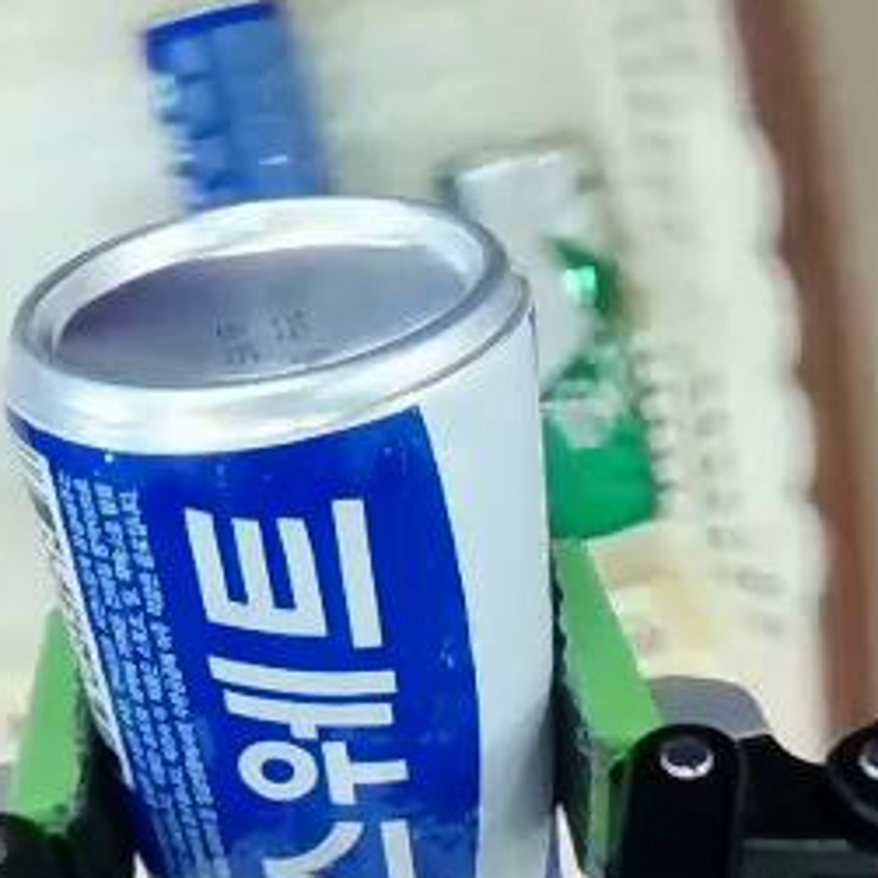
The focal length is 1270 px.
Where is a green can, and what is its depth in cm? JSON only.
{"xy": [533, 190], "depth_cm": 39.1}
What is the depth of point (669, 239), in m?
0.356
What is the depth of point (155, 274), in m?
0.122
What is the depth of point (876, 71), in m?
0.418
